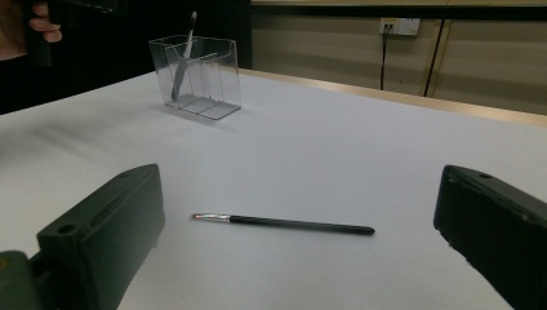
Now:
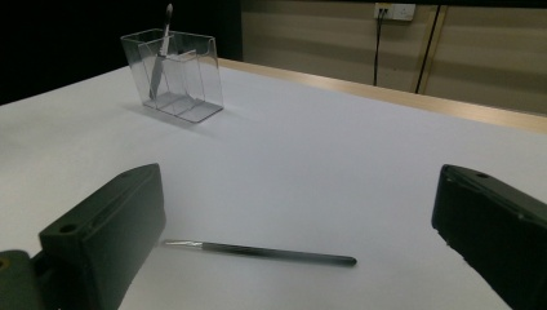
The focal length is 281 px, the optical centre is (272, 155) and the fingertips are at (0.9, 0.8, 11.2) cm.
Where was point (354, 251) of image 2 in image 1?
[370, 223]
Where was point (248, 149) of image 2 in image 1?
[266, 141]
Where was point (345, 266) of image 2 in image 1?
[363, 235]
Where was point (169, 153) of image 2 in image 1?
[192, 145]
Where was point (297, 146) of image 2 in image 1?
[312, 139]
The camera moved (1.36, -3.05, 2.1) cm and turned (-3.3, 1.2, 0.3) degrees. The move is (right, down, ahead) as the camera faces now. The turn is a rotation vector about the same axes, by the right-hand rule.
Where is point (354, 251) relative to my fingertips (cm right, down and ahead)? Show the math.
In image 1: (370, 223)
Lens distortion: small
Without the rotation = (370, 223) rotated by (3.3, -1.2, -0.3) degrees = (363, 205)
Shift in y = 205 - 251 = -46 px
Pixels from centre = 205 - 155 = 50 px
Depth = (focal length * move down - pixels from centre * move ahead) / shift = (281 * (-3.05) - 50 * 2.1) / (-46) = (-857.05 - 105) / (-46) = -962.05 / (-46) = 20.9 cm
Right of the camera = (x - centre x) * depth / focal length = (354 - 272) * 20.9 / 281 = 6.1 cm
Down from the camera = (y - centre y) * depth / focal length = (251 - 155) * 20.9 / 281 = 7.1 cm
From the fingertips = (right, down, depth) - fingertips = (6.1, 7.1, 20.9) - (0.9, 0.8, 11.2) = (5.2, 6.3, 9.7) cm
Is that point where the fingertips would close? no
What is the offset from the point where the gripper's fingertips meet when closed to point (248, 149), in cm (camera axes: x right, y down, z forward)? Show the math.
In image 1: (266, 141)
Lens distortion: small
Without the rotation = (266, 141) rotated by (3.3, -1.2, -0.3) degrees = (260, 125)
Shift in y = 125 - 149 = -24 px
Pixels from centre = 125 - 155 = -30 px
Depth = (focal length * move down - pixels from centre * move ahead) / shift = (281 * (-3.05) - (-30) * 2.1) / (-24) = (-857.05 - (-63)) / (-24) = -794.05 / (-24) = 33.1 cm
Right of the camera = (x - centre x) * depth / focal length = (248 - 272) * 33.1 / 281 = -2.8 cm
Down from the camera = (y - centre y) * depth / focal length = (149 - 155) * 33.1 / 281 = -0.7 cm
From the fingertips = (right, down, depth) - fingertips = (-2.8, -0.7, 33.1) - (0.9, 0.8, 11.2) = (-3.7, -1.5, 21.9) cm
Is that point where the fingertips would close? no
